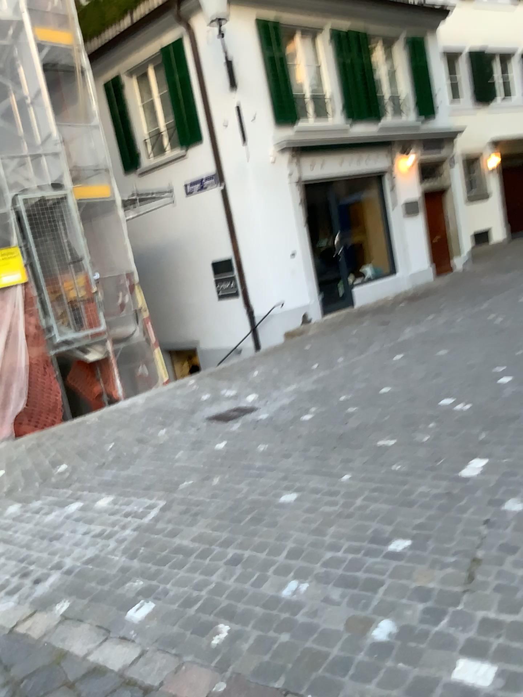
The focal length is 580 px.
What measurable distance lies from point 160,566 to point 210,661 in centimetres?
79

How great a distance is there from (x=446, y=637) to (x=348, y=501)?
115 cm

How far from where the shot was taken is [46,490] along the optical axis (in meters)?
4.25

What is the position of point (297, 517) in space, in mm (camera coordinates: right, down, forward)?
(189, 912, 2988)

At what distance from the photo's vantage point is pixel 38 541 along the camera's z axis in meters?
3.40

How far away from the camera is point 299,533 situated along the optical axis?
9.25 ft

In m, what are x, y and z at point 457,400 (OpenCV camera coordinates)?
(1.47, 0.44, 4.32)

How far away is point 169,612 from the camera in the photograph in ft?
7.92

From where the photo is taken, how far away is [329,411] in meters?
4.77

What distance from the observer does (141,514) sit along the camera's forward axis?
347cm

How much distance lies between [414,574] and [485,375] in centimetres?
281

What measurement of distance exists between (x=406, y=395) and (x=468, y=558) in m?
2.46

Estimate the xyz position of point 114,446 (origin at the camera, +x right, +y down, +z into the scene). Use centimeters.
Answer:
(-124, 90, 492)

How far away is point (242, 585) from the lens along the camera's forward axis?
2490 mm

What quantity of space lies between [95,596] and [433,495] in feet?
5.56

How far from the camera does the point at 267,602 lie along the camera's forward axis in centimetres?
234

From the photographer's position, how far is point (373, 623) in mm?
2066
